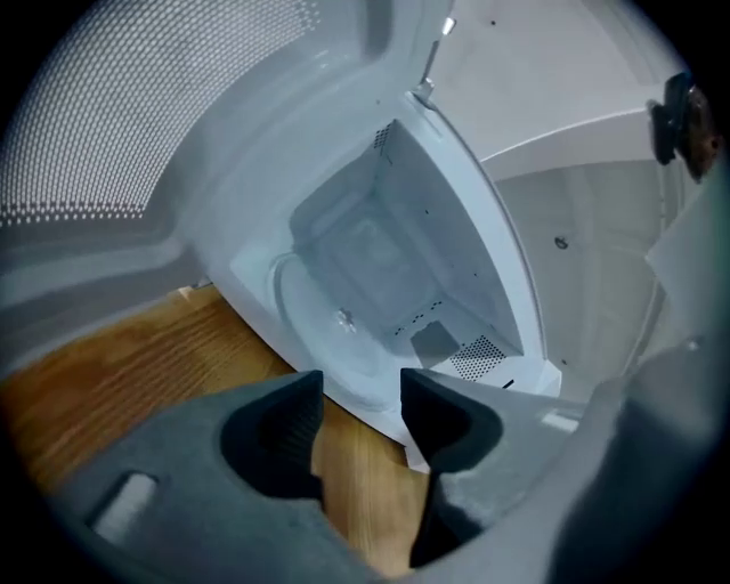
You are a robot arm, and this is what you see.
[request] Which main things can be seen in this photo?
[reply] An open white microwave, a brown wood-grain surface, and a gray gripper with black fingertips are in view.
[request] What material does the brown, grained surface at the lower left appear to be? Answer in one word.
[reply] Wood
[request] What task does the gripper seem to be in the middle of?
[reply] Reaching toward an open microwave
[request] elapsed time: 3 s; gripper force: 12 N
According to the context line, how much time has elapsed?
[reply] 3 seconds
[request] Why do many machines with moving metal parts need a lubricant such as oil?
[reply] Oil reduces friction between the moving parts, which limits wear and heat.
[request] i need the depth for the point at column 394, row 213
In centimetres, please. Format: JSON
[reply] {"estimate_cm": 32.7}
